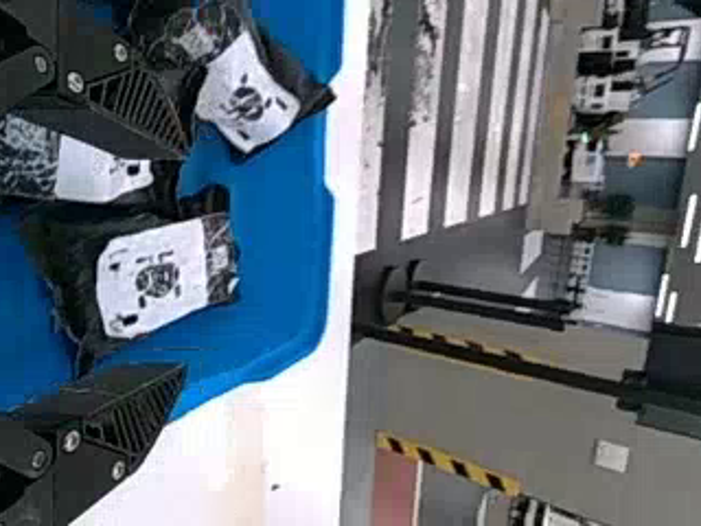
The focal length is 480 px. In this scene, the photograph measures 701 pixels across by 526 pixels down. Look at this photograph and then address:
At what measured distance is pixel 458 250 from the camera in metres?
3.703

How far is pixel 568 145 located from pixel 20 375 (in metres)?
9.466

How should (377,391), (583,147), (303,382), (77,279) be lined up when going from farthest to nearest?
(583,147)
(377,391)
(303,382)
(77,279)

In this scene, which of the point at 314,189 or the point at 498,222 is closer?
the point at 314,189

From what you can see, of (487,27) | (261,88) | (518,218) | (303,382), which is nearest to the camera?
(261,88)

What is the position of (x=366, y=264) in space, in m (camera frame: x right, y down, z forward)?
(0.079, 0.005, 2.314)

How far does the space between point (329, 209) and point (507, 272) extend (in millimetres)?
5625

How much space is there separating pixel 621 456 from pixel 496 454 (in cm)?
56.1

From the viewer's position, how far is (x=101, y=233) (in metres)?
0.231

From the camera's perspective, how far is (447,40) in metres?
2.815

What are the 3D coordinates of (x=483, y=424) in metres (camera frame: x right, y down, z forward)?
(0.671, 0.818, 2.402)

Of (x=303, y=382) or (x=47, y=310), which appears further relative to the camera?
(x=303, y=382)

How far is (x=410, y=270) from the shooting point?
282.9 centimetres

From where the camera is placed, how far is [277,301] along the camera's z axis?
14.03 inches

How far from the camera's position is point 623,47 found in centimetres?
840.5

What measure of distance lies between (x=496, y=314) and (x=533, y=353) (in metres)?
0.284

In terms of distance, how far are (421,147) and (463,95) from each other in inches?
31.24

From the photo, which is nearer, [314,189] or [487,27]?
[314,189]

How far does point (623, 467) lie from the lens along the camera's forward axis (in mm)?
2106

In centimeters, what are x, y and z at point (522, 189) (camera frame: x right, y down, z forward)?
(210.2, -90.0, 579.4)

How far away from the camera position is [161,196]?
0.266 m

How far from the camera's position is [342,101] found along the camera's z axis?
0.481 meters

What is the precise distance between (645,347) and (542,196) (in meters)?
4.734
